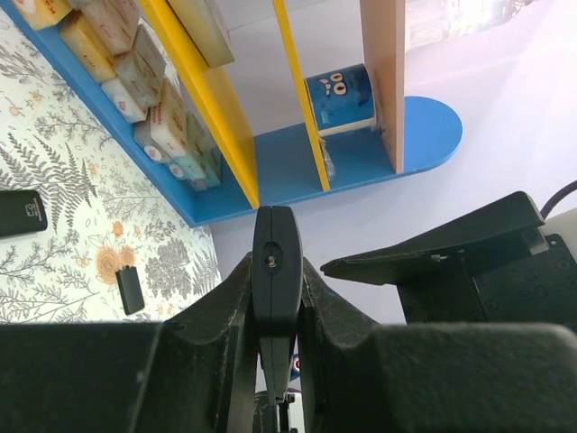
| range the remote control @ (276,244) to the point at (417,52) (m) | 0.83 |
| distance camera to the remote control @ (276,244) (m) | 0.09 |
| range to the point at (227,398) (m) | 0.06 |
| sensor-to-point at (370,222) distance (m) | 0.79 |
| closer: the point at (332,53) or the point at (352,152) | point at (352,152) |
| the point at (396,301) depth from viewpoint (m) | 0.78 |
| the point at (288,105) distance from viewpoint (m) | 0.78 |
